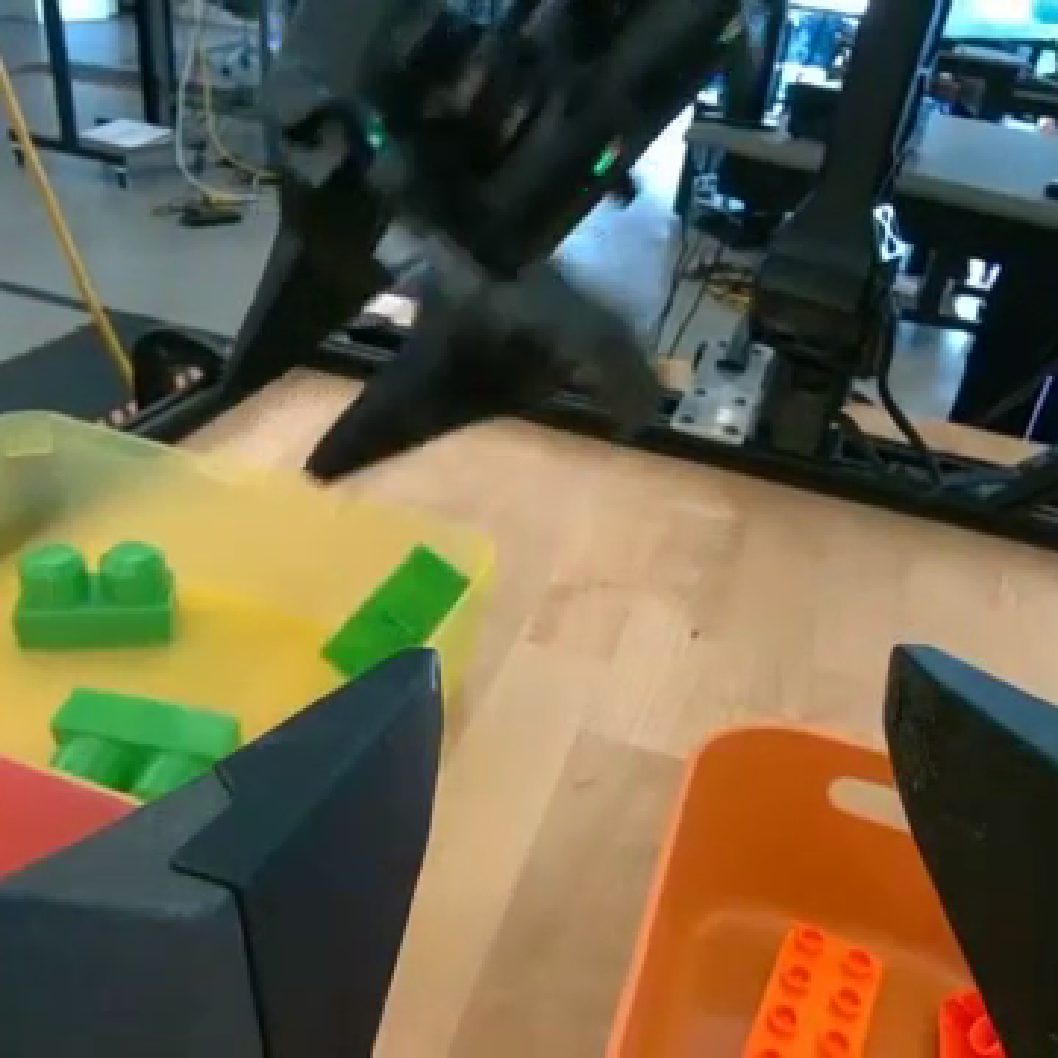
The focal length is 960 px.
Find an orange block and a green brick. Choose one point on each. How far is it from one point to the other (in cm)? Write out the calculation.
Orange block: pixel (830, 974), depth ≈ 30.1 cm
Green brick: pixel (409, 603), depth ≈ 39.3 cm
Difference in the image plane ≈ 18.6 cm
Depth difference = 39.3 - 30.1 = 9.2 cm
Total distance = √(difference in the image plane² + depth difference²) = √(18.6² + 9.2²) = 20.8 cm
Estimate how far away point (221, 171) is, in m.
4.396
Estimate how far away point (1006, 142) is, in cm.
109.5
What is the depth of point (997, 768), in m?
0.082
